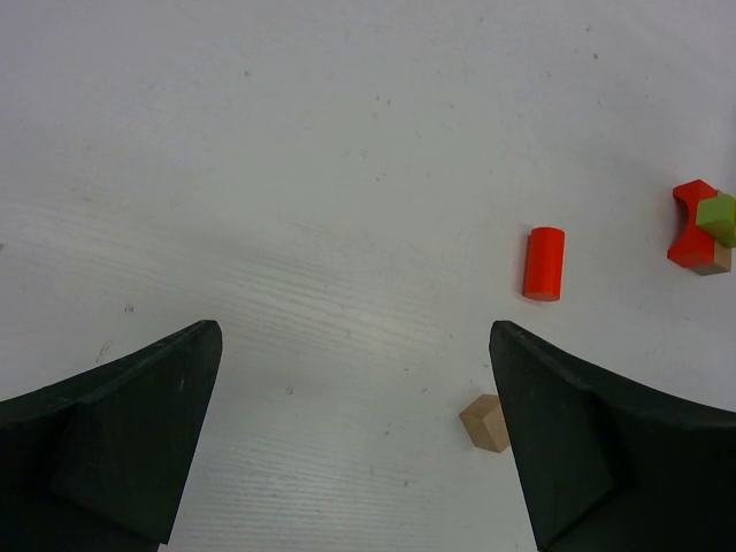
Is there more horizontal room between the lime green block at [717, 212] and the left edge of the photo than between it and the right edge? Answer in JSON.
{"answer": "yes"}

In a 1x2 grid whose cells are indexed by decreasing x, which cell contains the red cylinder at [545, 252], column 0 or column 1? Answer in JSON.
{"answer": "column 0"}

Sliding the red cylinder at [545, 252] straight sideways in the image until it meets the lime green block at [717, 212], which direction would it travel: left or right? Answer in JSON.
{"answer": "right"}

